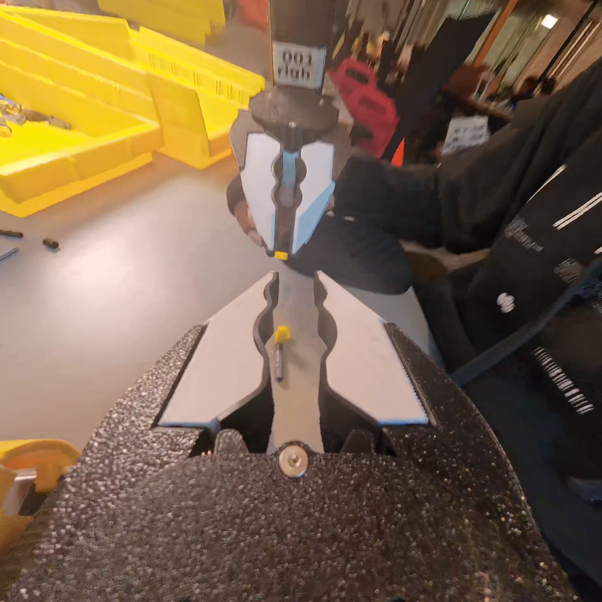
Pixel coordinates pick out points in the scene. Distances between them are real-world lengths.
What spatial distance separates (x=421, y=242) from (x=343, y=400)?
15.84 inches

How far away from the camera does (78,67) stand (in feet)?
1.046

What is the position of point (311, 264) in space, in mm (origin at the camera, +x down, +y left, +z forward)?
(-43, -13, 296)

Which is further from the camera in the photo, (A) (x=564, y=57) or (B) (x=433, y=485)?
(A) (x=564, y=57)

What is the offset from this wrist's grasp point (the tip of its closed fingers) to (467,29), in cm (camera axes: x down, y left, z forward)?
(-84.9, -53.0, 65.2)

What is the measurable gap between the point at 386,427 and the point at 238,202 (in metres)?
0.201

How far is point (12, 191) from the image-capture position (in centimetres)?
21.3

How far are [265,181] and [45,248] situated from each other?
22.1 centimetres

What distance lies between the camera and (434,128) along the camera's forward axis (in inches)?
109.53

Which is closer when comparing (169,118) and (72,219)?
(72,219)

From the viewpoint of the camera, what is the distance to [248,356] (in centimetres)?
8.2

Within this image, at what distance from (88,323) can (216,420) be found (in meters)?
0.197

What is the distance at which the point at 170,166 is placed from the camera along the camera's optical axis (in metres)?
0.377

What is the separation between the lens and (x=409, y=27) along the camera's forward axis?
152.05 inches

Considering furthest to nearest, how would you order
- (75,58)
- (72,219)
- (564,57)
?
1. (564,57)
2. (75,58)
3. (72,219)

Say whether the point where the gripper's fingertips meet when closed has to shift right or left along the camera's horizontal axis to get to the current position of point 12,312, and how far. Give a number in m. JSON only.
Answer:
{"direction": "left", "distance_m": 0.214}

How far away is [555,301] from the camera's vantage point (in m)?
0.186

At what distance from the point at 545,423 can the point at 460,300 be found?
0.140 meters

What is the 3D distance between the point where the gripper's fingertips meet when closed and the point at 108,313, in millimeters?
168

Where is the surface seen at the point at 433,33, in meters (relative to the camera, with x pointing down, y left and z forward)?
(-4.138, -2.051, 3.901)

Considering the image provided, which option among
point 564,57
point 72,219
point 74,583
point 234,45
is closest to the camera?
point 74,583

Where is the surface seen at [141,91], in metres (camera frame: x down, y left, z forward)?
(-0.264, 0.201, 0.318)

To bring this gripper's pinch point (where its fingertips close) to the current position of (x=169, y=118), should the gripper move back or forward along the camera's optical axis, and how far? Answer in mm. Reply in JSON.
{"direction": "forward", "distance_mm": 191}

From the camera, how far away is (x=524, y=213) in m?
0.242

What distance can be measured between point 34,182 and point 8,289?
0.330 ft

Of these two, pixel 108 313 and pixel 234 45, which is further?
pixel 234 45

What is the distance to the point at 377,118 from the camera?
893mm
